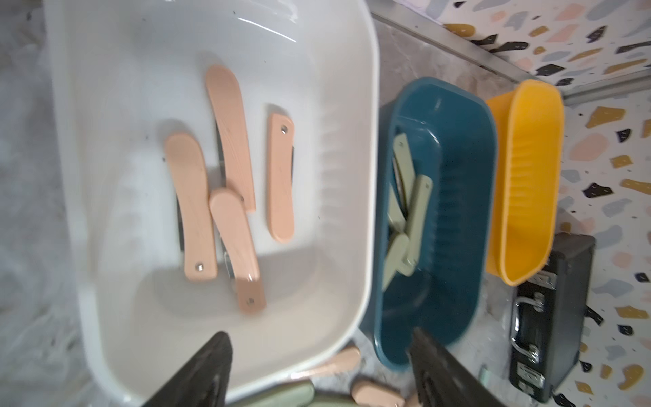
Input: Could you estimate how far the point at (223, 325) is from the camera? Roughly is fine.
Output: 18 centimetres
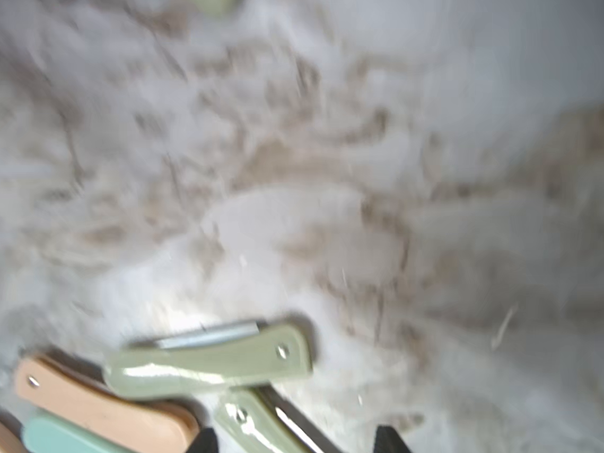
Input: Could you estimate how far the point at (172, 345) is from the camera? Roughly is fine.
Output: 17 centimetres
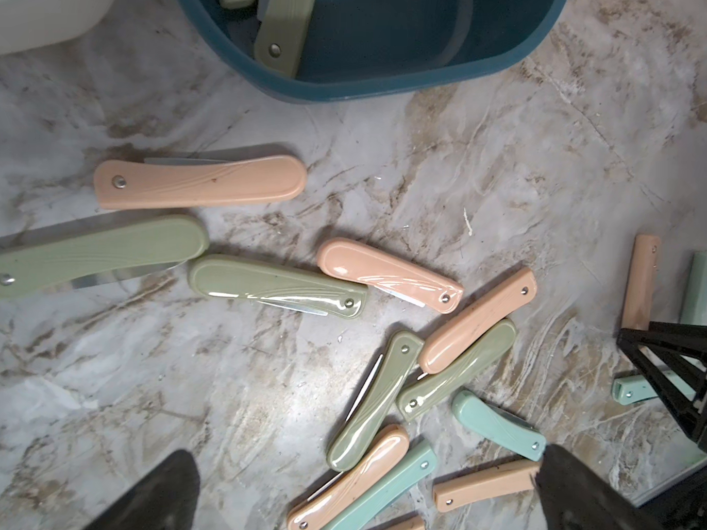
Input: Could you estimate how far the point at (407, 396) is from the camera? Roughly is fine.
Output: 23 centimetres
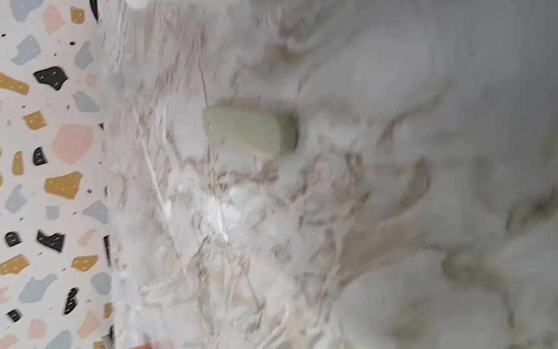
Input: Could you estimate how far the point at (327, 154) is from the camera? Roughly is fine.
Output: 20 centimetres
